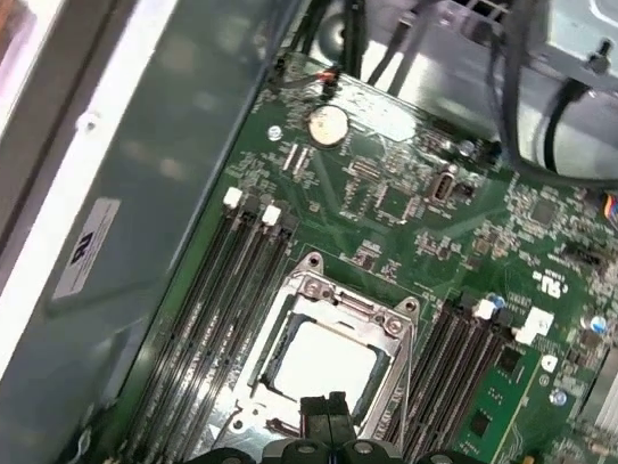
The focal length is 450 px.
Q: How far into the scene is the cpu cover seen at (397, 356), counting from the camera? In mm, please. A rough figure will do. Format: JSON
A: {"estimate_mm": 234}
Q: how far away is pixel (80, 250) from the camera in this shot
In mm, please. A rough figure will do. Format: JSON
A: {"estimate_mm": 119}
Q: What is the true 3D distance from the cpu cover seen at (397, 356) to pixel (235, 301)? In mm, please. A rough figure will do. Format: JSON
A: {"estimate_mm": 89}
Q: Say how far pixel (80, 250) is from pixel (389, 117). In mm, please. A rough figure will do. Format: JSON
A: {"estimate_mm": 171}
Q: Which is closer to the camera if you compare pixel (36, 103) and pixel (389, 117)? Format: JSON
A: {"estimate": "pixel (36, 103)"}
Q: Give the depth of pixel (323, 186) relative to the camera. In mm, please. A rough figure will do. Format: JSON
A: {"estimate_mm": 236}
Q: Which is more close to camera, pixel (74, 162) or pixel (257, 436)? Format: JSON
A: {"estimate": "pixel (74, 162)"}
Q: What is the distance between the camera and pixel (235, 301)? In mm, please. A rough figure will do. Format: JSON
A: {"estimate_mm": 231}
